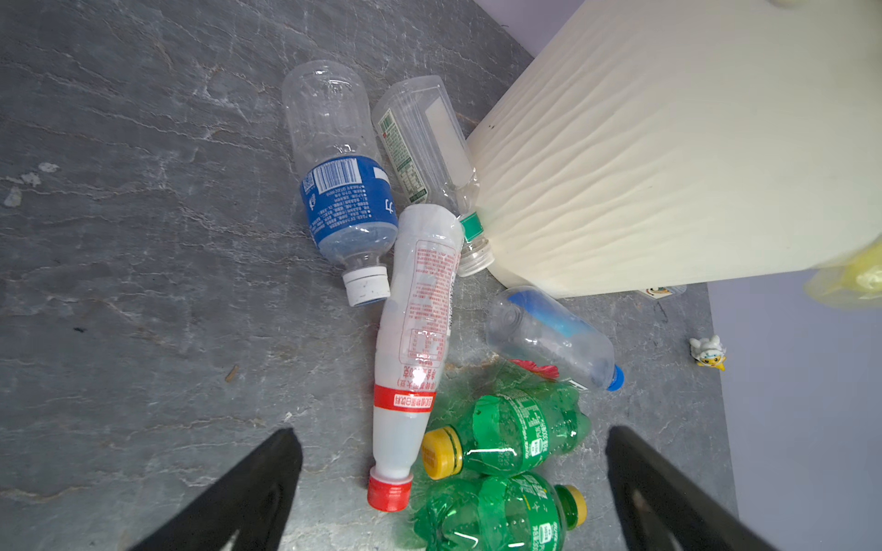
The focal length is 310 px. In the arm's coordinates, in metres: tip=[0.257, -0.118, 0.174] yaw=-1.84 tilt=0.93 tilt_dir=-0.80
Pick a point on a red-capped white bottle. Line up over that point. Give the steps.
Red-capped white bottle: at (415, 334)
Where the gripper would land: (316, 407)
Error right in the image: about 0.049 m
Error up in the image: about 0.046 m
Image right, in the arm's axes = (cos(yaw), sin(yaw)) = (cos(-1.84), sin(-1.84)) = (-0.266, -0.964)
Image up, in the arm's axes = (-sin(yaw), cos(yaw)) = (0.964, -0.266)
Move = error right * image right + error up * image up = 0.049 * (-0.266, -0.964) + 0.046 * (0.964, -0.266) = (0.031, -0.059) m
Goal = tip + move = (0.257, -0.118) + (0.031, -0.059) = (0.288, -0.177) m
Length of the move = sqrt(0.031^2 + (-0.059)^2) = 0.067 m
Already lined up (within 0.02 m)? 0.067 >= 0.02, so no
